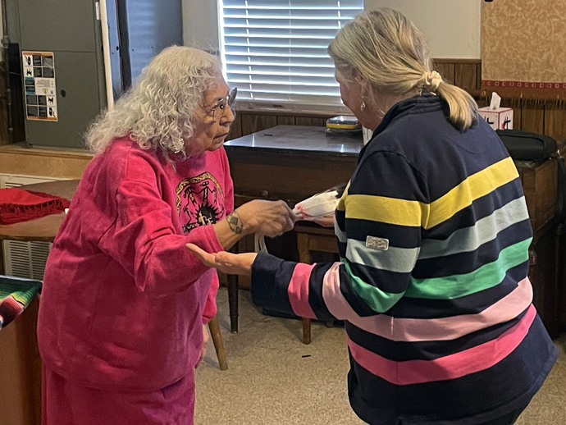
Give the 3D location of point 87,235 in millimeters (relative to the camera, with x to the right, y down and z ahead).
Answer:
(-432, 52, 1689)

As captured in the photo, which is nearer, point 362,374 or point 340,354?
point 362,374

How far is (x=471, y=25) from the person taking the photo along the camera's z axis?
134 inches

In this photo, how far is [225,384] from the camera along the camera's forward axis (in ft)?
10.2

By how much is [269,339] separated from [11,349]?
5.07 ft

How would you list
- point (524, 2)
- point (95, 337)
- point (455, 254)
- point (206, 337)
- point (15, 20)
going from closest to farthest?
point (455, 254) → point (95, 337) → point (206, 337) → point (524, 2) → point (15, 20)

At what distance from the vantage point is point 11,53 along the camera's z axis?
3877mm

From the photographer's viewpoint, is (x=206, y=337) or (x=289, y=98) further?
(x=289, y=98)

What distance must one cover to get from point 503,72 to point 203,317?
1.93 metres

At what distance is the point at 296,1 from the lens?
3.85 m

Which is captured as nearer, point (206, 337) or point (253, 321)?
point (206, 337)

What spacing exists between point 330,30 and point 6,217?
1.89 meters

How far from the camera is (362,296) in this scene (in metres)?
1.35

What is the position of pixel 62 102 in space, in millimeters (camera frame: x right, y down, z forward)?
(-1078, -536, 3744)

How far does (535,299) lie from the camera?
127 inches

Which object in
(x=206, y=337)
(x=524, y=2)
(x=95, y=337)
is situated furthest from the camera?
(x=524, y=2)

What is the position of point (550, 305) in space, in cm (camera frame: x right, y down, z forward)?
(115, 40, 330)

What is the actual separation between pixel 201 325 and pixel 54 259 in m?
0.40

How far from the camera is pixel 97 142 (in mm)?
1759

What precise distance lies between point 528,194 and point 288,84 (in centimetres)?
151

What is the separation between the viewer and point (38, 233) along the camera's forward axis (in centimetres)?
260

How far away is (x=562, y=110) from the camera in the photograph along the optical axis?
128 inches

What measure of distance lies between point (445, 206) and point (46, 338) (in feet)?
3.39
